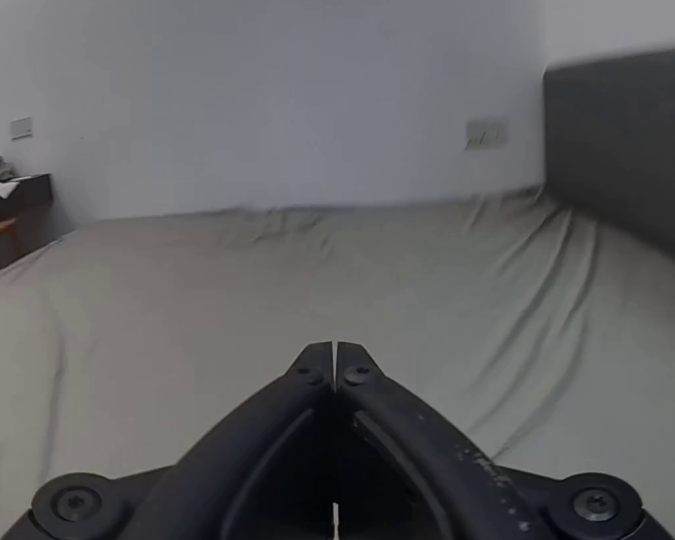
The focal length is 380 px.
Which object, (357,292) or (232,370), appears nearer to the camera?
(232,370)

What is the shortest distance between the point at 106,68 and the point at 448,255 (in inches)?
61.40

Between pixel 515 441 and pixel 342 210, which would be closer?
pixel 515 441

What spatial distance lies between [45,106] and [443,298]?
1902 millimetres

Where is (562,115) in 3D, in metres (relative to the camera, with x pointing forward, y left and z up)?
(1.097, -0.810, 0.509)

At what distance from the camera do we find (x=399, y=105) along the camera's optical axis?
4.260 feet

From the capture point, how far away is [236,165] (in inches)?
55.86

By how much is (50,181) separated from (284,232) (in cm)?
129.6

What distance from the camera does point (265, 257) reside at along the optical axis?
1025 millimetres

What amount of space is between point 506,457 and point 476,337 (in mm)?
255

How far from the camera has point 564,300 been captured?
65.9 centimetres

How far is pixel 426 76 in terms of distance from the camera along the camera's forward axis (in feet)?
4.093

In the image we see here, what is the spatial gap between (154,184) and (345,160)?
32.79 inches

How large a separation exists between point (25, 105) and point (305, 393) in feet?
7.047

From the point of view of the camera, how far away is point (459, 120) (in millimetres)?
1307

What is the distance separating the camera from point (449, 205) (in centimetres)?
134.5

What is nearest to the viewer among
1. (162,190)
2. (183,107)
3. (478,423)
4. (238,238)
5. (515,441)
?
(515,441)

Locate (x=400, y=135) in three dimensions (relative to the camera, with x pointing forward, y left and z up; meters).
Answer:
(1.344, -0.242, 0.504)

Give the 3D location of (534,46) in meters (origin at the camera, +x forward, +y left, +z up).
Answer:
(1.163, -0.798, 0.846)

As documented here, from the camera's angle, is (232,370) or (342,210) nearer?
(232,370)

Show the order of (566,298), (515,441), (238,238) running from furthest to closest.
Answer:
(238,238) → (566,298) → (515,441)

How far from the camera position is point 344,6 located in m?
1.150

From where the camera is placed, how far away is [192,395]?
523 millimetres
